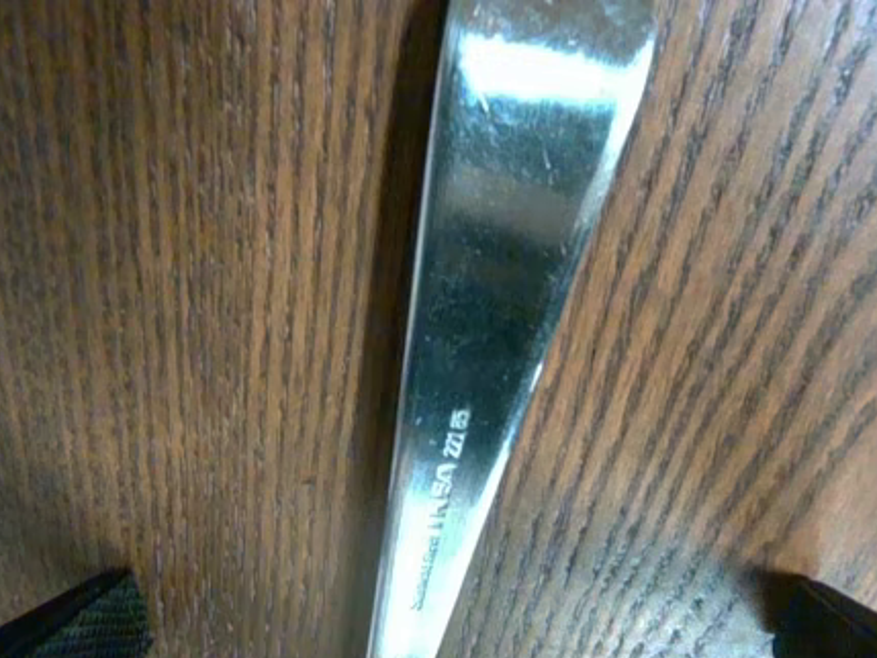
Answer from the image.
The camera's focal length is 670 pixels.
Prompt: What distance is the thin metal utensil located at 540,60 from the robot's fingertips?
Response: Approximately 2.8 in

